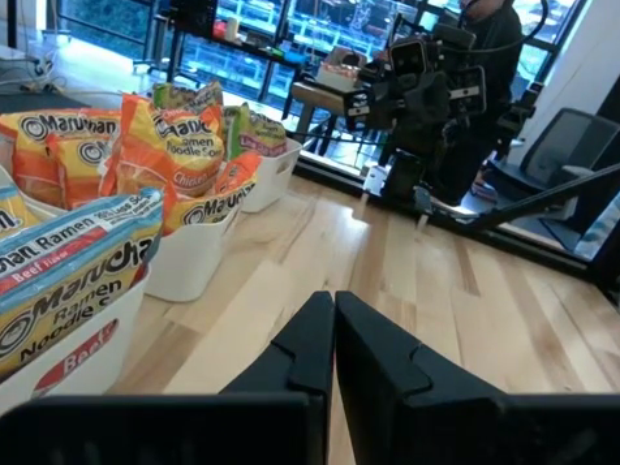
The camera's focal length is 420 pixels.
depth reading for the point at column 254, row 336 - 0.34 m.
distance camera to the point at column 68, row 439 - 0.03 m.
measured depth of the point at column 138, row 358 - 0.28 m.
